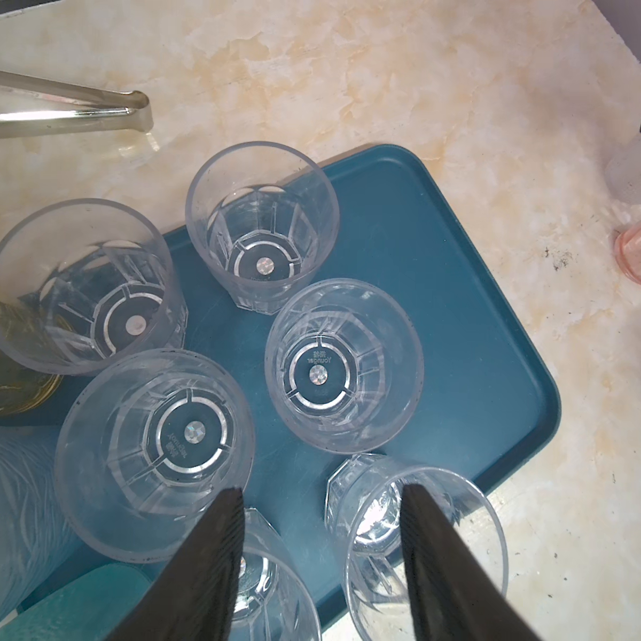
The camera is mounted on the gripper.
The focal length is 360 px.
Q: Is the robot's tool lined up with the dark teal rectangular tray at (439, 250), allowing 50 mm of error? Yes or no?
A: No.
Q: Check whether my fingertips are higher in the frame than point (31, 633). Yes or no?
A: Yes.
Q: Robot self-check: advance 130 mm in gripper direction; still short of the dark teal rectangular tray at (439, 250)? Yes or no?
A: Yes.
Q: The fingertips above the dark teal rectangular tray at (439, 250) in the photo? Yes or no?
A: No.
